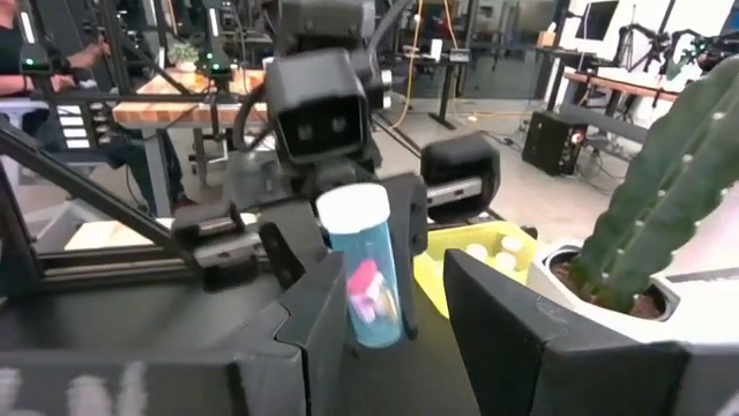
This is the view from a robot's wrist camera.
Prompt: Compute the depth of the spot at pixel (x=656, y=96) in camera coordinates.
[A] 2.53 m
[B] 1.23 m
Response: A

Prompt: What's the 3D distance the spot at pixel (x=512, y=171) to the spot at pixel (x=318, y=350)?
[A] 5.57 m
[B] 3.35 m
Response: B

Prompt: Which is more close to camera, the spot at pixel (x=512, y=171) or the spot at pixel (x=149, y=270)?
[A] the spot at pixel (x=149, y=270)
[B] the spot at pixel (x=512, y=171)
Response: A

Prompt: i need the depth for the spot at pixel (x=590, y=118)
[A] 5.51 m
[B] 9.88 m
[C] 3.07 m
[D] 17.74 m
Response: C

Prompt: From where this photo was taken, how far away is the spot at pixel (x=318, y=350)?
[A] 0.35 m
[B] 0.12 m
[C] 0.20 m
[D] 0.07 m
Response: D

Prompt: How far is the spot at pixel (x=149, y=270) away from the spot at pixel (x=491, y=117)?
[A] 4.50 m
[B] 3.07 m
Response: A

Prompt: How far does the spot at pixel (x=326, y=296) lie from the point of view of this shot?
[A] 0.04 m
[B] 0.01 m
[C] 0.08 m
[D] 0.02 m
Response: C

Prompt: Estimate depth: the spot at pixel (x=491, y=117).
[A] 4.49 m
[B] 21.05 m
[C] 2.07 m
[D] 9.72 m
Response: A

